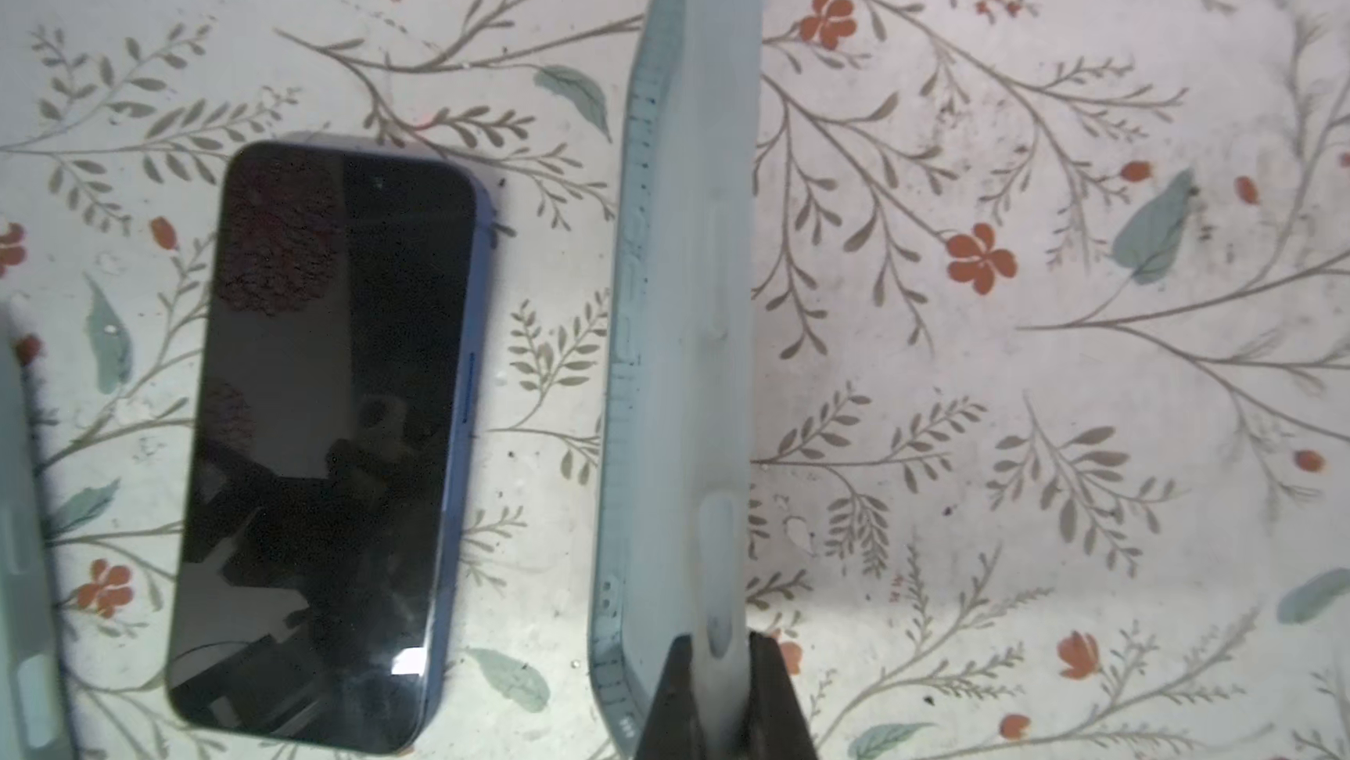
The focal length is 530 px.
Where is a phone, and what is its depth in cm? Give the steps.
Location: (353, 239)
Edges: (295, 739), (364, 154)
Span in the image = √((364 − 295)² + (739 − 154)²) = 589 px
True span ≈ 14.8 cm
Depth = focal length × true span ÷ span in the image = 530 × 14.8 ÷ 589 = 13.3 cm
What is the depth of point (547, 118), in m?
0.148
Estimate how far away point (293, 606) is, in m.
0.140
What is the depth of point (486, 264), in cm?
14.6
